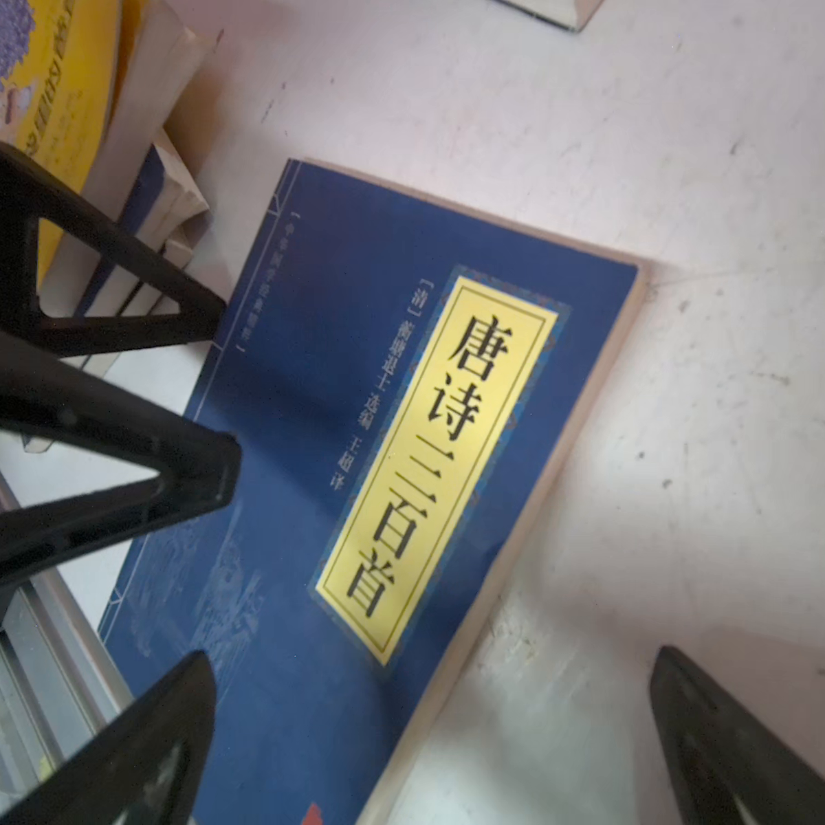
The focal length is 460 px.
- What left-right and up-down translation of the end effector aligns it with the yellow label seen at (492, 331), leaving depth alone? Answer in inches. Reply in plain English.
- Move 0.6 inches to the right and 1.9 inches up to align with the yellow label seen at (492, 331).
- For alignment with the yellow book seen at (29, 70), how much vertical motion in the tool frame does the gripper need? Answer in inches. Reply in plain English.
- Offset is 4.9 inches up.
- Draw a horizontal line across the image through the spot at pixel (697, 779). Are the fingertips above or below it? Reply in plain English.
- The fingertips appear above the spot at pixel (697, 779) in the image.
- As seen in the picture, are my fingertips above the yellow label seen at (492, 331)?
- No.
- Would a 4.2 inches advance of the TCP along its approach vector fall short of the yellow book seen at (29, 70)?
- yes
